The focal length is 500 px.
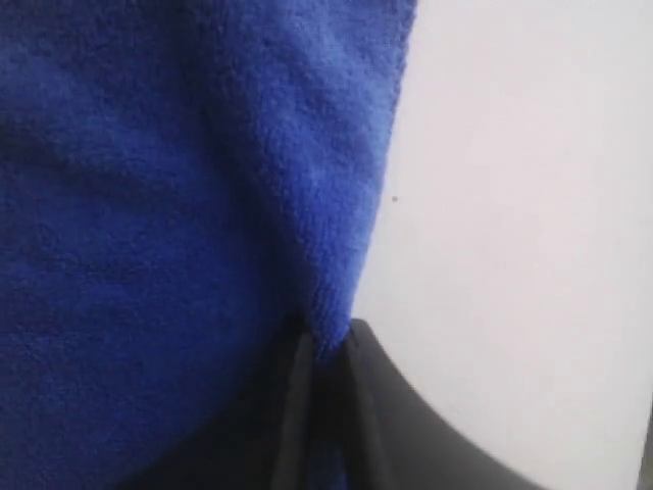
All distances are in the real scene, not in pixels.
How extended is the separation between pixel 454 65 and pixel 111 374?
10.5 centimetres

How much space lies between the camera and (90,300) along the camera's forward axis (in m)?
0.107

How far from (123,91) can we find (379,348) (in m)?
0.073

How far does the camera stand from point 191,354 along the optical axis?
11.5 centimetres

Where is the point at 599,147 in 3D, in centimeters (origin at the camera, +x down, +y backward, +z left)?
(-2.1, -13.6, -7.4)

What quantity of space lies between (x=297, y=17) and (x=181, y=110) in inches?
1.23

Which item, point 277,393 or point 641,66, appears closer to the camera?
point 277,393

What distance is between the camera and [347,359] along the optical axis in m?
0.097

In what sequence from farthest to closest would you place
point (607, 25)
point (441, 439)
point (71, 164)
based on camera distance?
point (607, 25) → point (71, 164) → point (441, 439)

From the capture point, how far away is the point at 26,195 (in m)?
0.101

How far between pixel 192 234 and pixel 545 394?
0.378 ft

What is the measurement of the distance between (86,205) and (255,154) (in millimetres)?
36

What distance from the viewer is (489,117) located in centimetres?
12.6

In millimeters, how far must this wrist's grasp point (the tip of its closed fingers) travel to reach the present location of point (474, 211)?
54

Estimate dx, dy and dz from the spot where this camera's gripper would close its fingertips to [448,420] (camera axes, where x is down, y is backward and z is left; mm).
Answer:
(23, -26, -34)

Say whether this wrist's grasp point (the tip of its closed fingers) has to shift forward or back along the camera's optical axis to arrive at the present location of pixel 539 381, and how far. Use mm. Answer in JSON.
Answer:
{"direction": "forward", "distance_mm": 31}

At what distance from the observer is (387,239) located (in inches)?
5.01

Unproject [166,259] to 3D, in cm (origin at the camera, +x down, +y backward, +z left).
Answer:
(0.8, -11.0, 3.5)

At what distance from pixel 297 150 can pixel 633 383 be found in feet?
0.434

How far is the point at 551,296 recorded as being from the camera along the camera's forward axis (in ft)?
0.476

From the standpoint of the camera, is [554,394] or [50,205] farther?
[554,394]

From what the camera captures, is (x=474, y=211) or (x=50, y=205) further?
(x=474, y=211)

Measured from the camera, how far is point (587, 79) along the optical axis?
130 mm

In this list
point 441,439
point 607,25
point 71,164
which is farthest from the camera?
point 607,25

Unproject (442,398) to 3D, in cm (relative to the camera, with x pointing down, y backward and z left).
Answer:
(5.0, -14.4, -3.3)

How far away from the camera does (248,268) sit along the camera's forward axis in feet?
0.381

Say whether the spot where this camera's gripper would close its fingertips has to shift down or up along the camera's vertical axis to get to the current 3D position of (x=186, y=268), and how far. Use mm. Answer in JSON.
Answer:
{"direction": "up", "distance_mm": 24}
